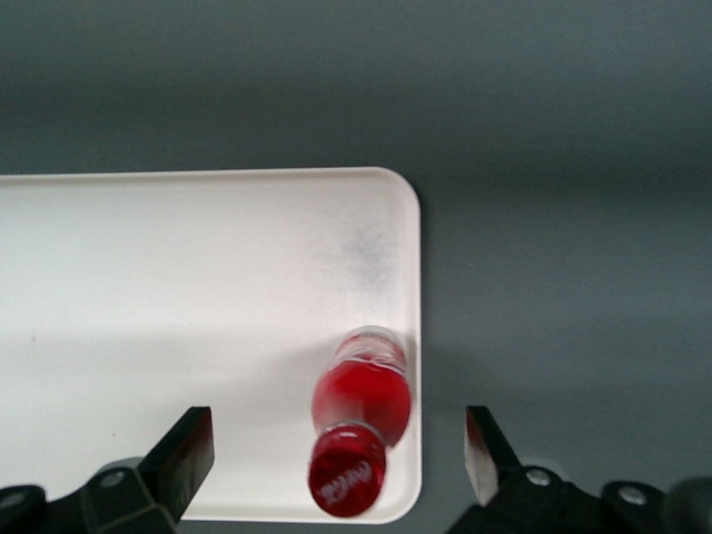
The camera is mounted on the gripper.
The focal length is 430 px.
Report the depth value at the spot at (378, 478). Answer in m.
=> Approximately 0.17 m.
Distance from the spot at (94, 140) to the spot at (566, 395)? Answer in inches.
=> Approximately 16 in.
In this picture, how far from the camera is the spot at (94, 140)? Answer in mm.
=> Approximately 326 mm.
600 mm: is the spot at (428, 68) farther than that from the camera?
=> No.
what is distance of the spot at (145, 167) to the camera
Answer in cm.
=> Approximately 33 cm.
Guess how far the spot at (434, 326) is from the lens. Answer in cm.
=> Approximately 32 cm.
